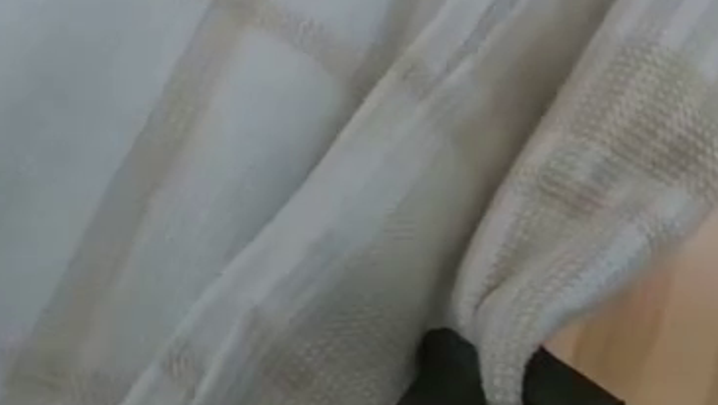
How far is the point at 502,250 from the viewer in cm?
11.1

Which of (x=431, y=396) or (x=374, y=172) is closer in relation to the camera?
(x=431, y=396)

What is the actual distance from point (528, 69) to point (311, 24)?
0.150 feet

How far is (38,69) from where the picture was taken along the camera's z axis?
0.09m

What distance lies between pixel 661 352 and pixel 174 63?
0.394 ft

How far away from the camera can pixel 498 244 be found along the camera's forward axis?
11.2 cm

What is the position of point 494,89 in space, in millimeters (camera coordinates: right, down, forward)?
(27, -22, 124)

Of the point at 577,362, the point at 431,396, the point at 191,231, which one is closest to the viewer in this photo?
the point at 431,396

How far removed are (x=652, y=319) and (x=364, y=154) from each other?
0.264 feet

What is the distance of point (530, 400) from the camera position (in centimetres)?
7.3

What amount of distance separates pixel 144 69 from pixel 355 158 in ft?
0.12

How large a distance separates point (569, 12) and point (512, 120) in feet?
0.09

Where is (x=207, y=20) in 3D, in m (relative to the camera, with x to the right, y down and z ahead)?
(-0.023, -0.028, 0.103)

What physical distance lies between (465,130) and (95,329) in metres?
0.07

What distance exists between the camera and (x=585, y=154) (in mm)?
115

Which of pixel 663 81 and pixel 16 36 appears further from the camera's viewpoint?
pixel 663 81

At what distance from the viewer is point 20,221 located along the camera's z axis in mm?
91

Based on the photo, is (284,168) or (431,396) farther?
(284,168)

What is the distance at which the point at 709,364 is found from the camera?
147mm

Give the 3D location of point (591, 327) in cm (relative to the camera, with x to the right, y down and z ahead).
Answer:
(5.0, 2.7, 13.2)

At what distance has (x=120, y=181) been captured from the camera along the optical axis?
9.6 centimetres

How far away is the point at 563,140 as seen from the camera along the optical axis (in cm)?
11.7

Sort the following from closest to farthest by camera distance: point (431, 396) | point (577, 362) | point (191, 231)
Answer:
point (431, 396) < point (191, 231) < point (577, 362)
